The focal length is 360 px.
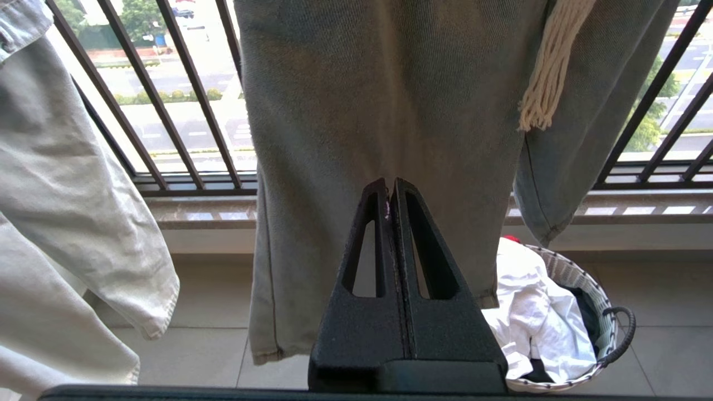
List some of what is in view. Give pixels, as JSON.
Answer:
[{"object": "laundry basket", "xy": [579, 273]}]

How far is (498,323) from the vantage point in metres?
0.76
